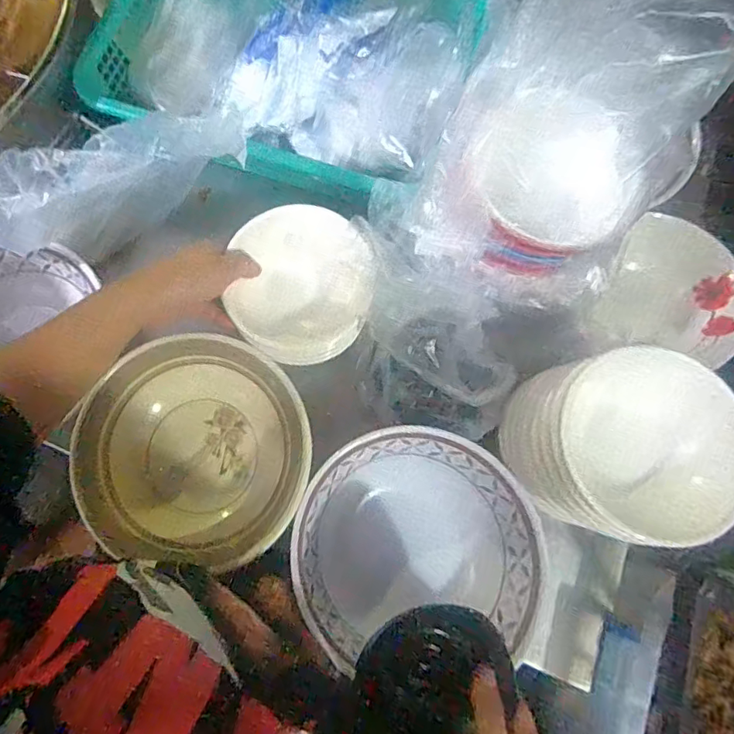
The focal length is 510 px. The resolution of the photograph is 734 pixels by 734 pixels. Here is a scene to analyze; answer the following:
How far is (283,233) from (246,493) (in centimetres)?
23.9

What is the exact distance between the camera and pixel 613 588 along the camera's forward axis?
0.507 metres

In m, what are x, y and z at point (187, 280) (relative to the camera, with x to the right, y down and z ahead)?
(-0.144, -0.069, 0.389)

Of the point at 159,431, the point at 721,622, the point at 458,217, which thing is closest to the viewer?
the point at 458,217

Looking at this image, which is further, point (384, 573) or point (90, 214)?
point (384, 573)

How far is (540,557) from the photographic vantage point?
446 millimetres

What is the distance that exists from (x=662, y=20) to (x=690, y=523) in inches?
12.39

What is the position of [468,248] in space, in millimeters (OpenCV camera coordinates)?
(72, -88, 386)

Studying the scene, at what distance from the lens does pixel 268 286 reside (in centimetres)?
45.0

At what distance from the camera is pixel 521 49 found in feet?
1.152

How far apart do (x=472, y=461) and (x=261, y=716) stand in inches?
10.42

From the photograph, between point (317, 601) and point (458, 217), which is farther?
point (317, 601)

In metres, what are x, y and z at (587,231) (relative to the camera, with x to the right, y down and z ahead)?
(0.144, -0.092, 0.361)

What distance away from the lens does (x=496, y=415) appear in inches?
18.33

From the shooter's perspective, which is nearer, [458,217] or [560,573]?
[458,217]

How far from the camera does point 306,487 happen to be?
1.413ft

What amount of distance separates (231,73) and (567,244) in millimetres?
398

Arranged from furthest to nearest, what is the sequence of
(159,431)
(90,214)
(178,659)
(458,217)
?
(159,431) > (90,214) > (458,217) > (178,659)

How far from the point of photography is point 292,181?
20.01 inches

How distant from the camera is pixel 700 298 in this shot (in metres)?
0.506

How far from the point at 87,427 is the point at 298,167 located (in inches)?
12.56

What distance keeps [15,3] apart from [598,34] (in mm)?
493

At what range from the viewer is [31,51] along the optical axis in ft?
1.380
